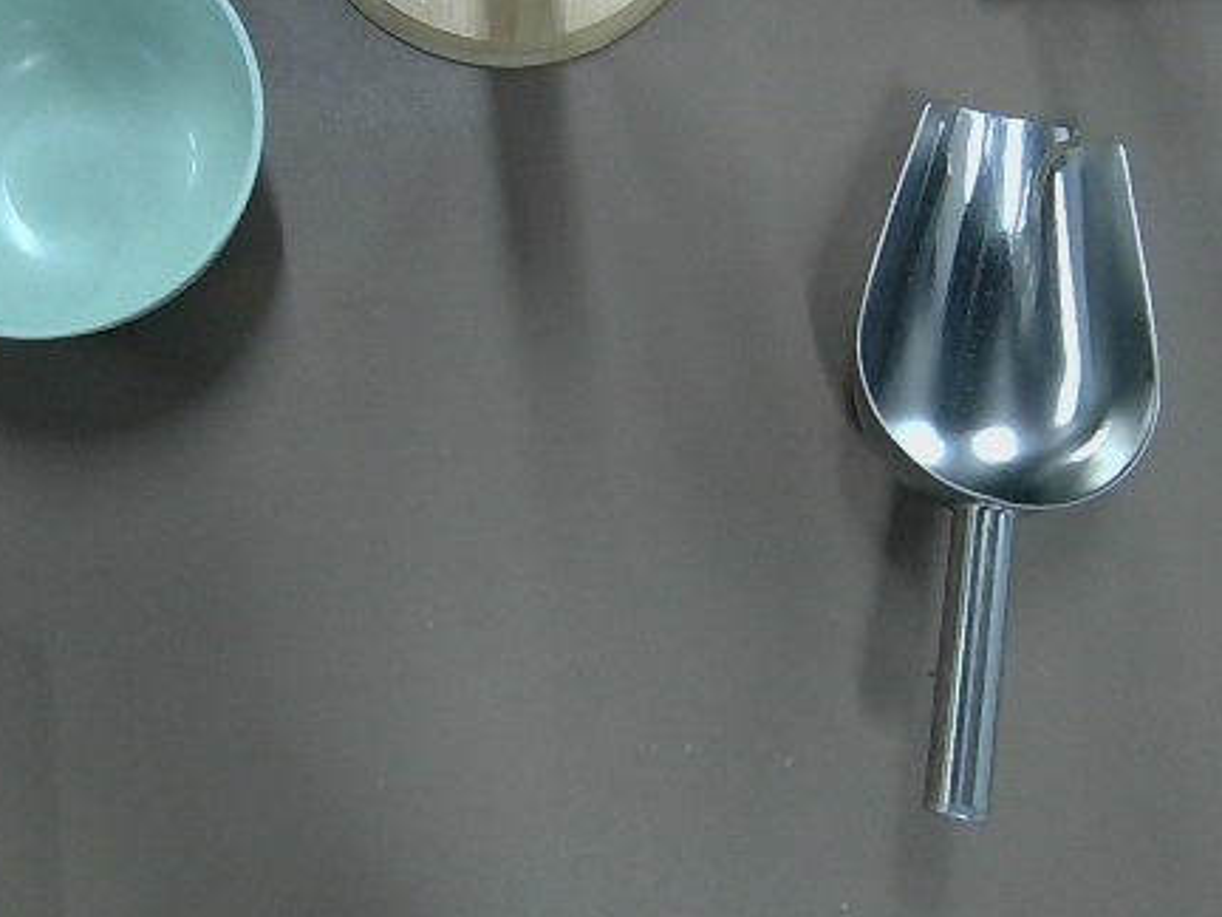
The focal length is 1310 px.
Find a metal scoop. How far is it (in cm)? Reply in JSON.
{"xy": [1002, 329], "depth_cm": 43.0}
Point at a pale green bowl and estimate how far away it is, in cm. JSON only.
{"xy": [41, 94], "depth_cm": 44.2}
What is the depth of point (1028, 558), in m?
0.445
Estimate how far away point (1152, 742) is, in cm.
44.0
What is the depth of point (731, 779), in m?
0.434
